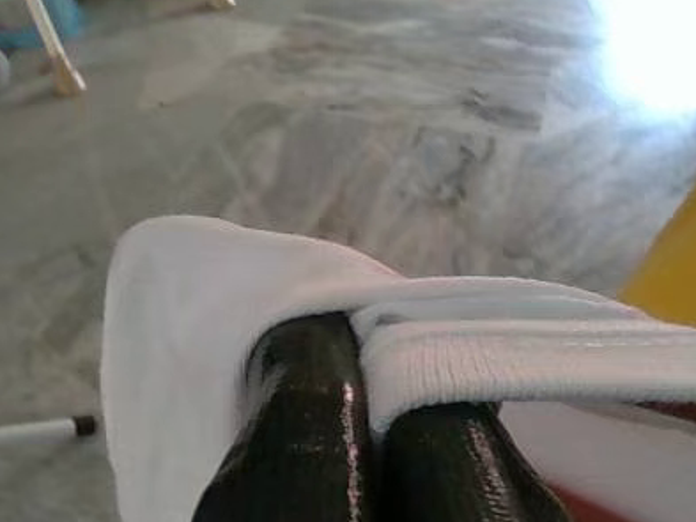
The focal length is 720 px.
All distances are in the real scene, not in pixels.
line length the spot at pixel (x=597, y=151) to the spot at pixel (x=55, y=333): 3.4 feet
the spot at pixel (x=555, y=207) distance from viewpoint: 4.3 feet
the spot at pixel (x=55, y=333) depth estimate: 3.6 feet
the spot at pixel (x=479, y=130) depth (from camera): 4.8 feet
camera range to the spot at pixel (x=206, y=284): 0.4 feet
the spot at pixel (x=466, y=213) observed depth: 4.2 feet
